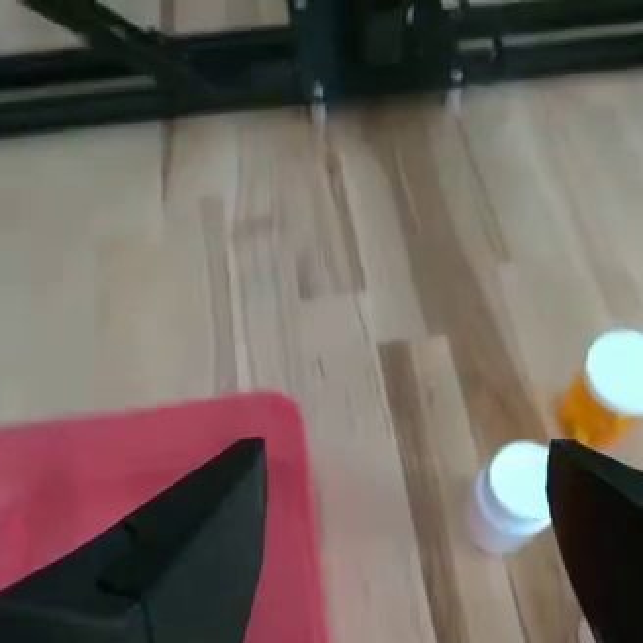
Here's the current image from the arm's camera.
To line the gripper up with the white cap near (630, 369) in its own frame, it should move 5.0 in right and 2.5 in down.
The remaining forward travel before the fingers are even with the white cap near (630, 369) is 7.9 in.
